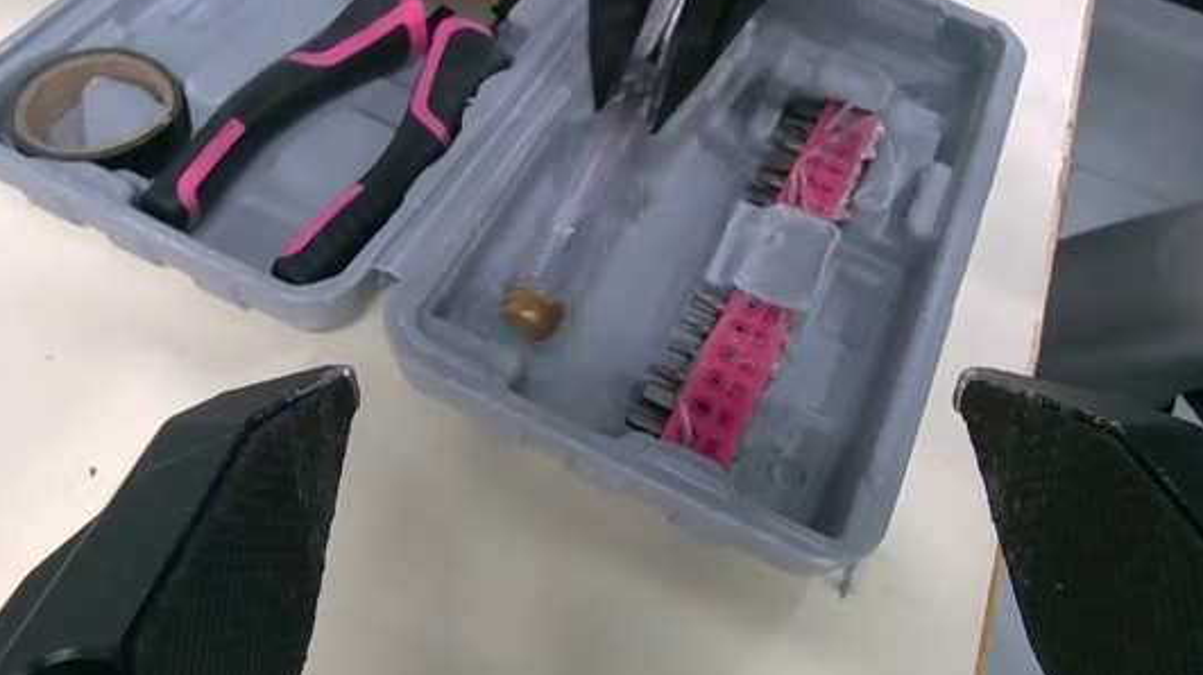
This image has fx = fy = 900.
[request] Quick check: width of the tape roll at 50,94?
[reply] approx. 44 millimetres
